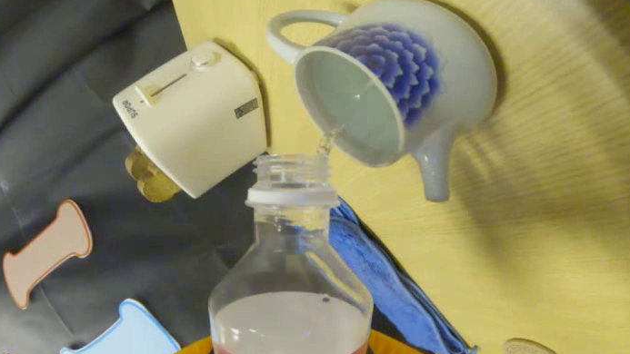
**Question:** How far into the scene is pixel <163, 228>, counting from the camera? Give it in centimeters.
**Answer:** 46 centimeters.

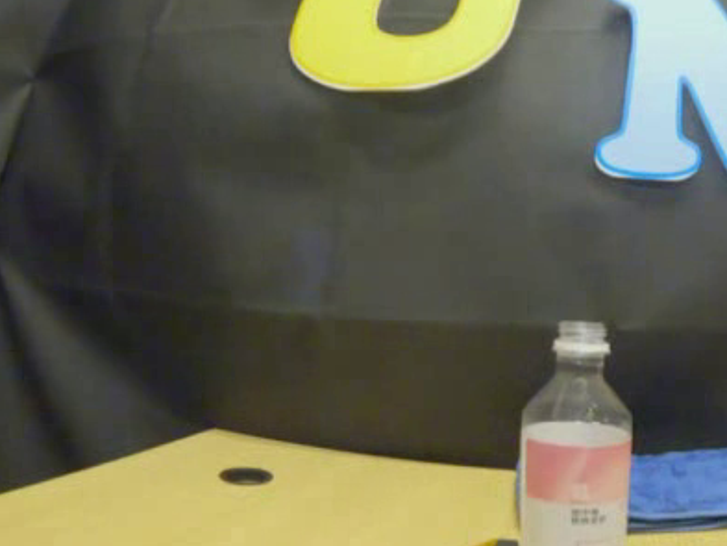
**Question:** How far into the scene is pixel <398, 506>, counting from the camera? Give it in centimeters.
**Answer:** 55 centimeters.

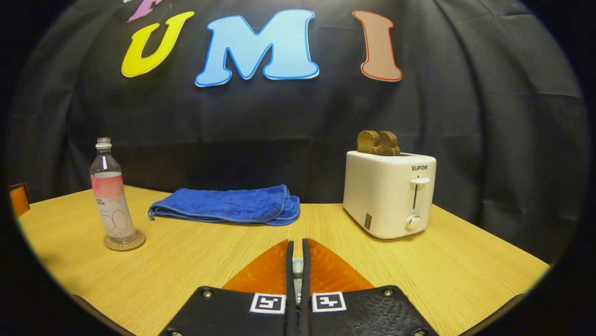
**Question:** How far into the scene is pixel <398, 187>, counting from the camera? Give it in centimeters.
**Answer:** 29 centimeters.

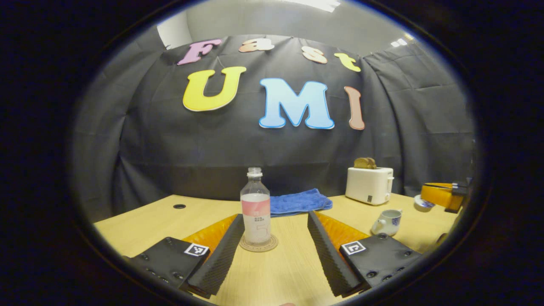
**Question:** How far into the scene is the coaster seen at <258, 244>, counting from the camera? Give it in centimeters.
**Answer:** 26 centimeters.

